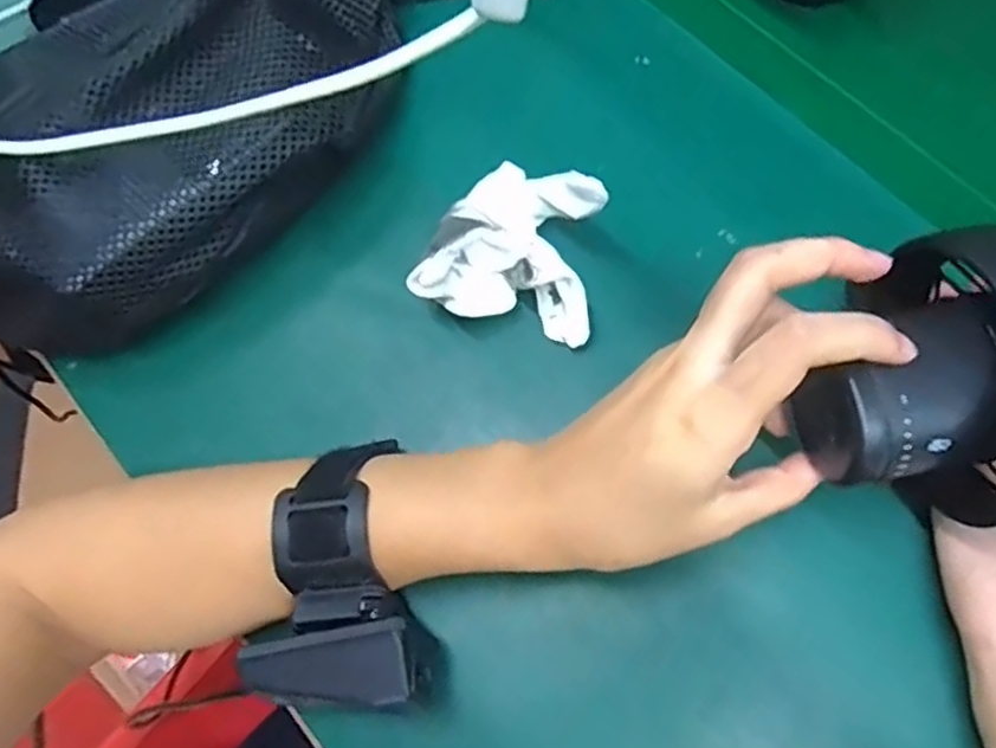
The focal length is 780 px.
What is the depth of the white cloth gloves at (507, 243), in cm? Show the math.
Edges: (405, 281), (590, 333)
Actual size ≈ 8.7 cm
Size in pixels = √((590 - 405)² + (333 - 281)²) = 192 px
Depth = focal length · actual size / size in pixels = 780 · 8.7 / 192 = 35.3 cm
